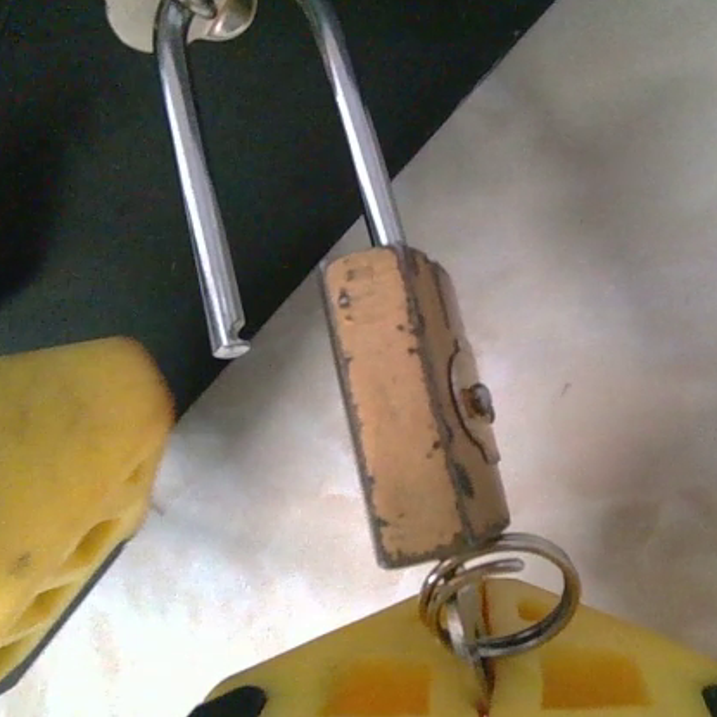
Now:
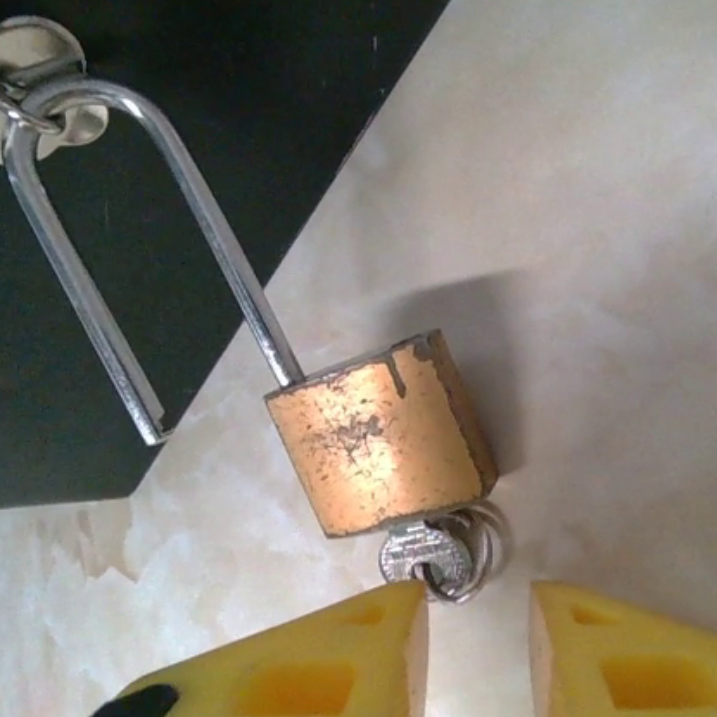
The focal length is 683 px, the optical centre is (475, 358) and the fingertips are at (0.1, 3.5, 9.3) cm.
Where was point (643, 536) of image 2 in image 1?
out of view
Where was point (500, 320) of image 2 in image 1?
[625, 272]
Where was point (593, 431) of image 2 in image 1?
out of view
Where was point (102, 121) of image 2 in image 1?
[250, 12]
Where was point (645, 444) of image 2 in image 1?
out of view
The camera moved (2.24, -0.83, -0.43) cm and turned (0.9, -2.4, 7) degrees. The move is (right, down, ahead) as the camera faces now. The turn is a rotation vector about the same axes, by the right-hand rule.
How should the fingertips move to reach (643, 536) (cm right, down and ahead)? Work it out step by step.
In image 1: out of view, so can't triangulate
Depth: about 9.2 cm
Right of the camera = (x - centre x) * depth / focal length = (643 - 475) * 9.2 / 683 = 2.3 cm
Down from the camera = (y - centre y) * depth / focal length = (536 - 358) * 9.2 / 683 = 2.4 cm
Offset = (right, down, depth) - fingertips = (2.3, 2.4, 9.2) - (0.1, 3.5, 9.3) = (2.2, -1.1, -0.1) cm
Would the fingertips close on that exact spot? maybe
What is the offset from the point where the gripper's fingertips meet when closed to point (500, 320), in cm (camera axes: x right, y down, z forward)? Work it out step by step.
In image 1: (625, 272)
Lens distortion: small
Corrected for the turn = (625, 272) rotated by (-0.9, 2.4, -7) degrees = (644, 263)
Disparity in x = 644 - 500 = 144 px
Pixels from centre = 644 - 475 = 169 px
Depth = (focal length * move right - pixels from centre * move ahead) / disparity = (683 * 2.24 - 169 * (-0.43)) / 144 = (1529.92 - (-72.67)) / 144 = 1602.59 / 144 = 11.1 cm
Right of the camera = (x - centre x) * depth / focal length = (500 - 475) * 11.1 / 683 = 0.4 cm
Down from the camera = (y - centre y) * depth / focal length = (320 - 358) * 11.1 / 683 = -0.6 cm
Offset = (right, down, depth) - fingertips = (0.4, -0.6, 11.1) - (0.1, 3.5, 9.3) = (0.3, -4.1, 1.8) cm
Would the fingertips close on that exact spot? no
